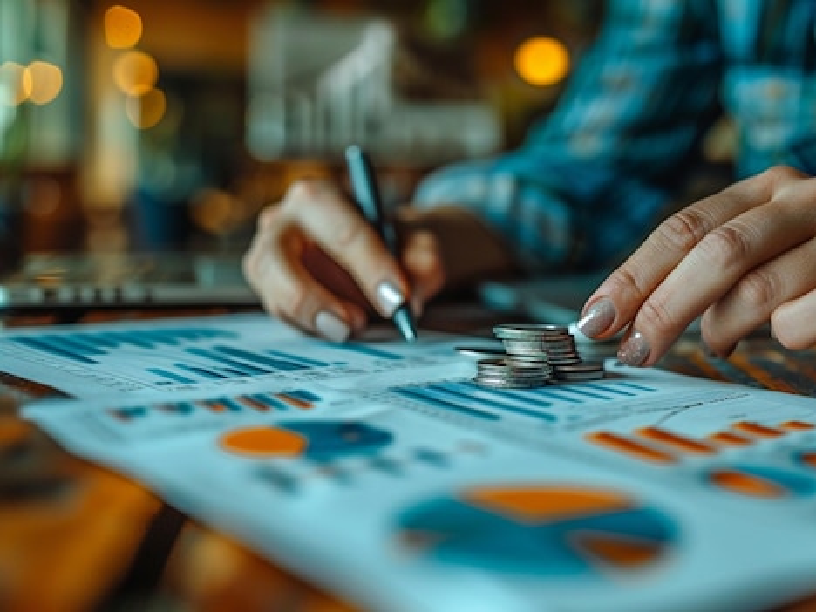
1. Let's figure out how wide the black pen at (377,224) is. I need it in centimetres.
1.1 cm.
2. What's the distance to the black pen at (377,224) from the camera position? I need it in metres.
0.787 m.
